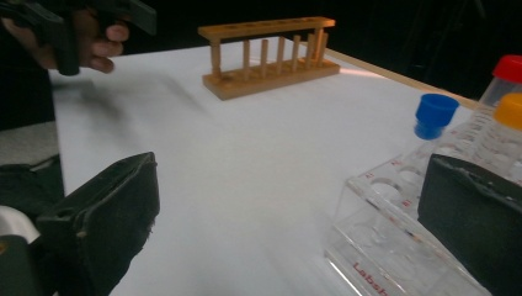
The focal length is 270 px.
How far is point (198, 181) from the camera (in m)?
0.24
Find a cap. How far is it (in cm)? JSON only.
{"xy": [507, 111], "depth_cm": 12.3}
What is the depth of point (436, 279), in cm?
12.0
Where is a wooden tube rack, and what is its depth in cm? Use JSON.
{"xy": [252, 79], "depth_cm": 40.6}
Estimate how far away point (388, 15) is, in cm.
135.4
